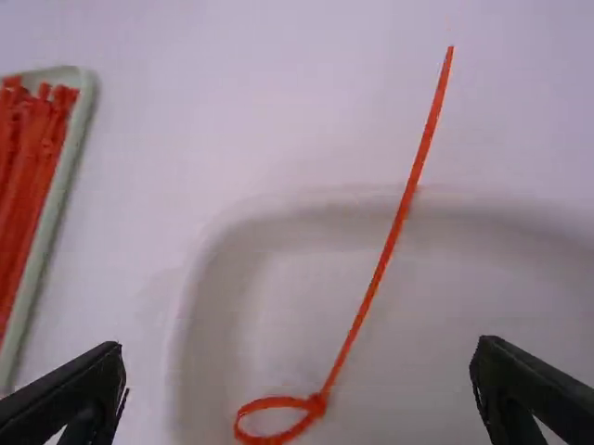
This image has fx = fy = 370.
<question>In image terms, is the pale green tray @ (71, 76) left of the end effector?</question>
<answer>yes</answer>
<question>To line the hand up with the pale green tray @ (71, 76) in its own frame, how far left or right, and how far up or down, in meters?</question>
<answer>left by 0.20, then up by 0.05</answer>
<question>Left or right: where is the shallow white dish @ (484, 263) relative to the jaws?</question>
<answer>right</answer>
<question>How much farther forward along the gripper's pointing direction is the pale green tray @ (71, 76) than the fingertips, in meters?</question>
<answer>0.27</answer>
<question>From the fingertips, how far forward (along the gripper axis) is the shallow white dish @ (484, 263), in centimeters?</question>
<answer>7</answer>
